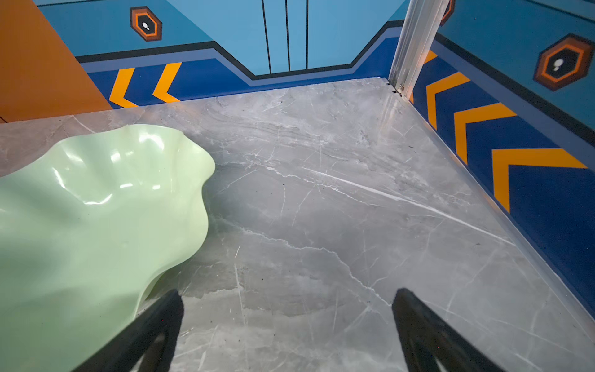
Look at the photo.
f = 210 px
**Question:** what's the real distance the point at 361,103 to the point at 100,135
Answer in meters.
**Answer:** About 0.374m.

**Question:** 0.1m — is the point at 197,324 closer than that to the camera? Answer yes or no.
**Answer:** No.

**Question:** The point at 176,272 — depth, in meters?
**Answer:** About 0.206m.

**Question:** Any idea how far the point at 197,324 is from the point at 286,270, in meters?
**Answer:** About 0.086m.

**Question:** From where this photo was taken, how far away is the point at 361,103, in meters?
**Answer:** About 0.365m.

